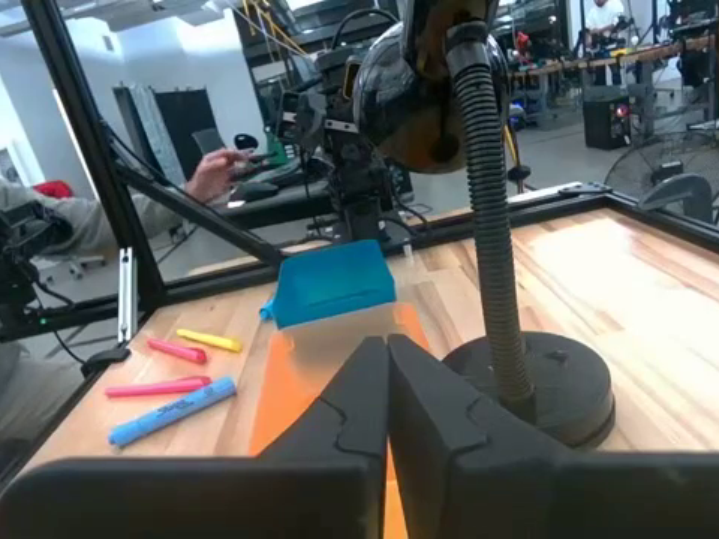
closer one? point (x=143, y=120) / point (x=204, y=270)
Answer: Point (x=204, y=270)
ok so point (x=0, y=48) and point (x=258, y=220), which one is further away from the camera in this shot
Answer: Point (x=0, y=48)
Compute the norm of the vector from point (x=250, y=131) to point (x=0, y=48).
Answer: 243.7cm
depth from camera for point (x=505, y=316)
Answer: 30.1cm
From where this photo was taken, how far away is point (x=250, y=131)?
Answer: 535.9cm
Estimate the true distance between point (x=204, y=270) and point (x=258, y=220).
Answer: 26.7cm
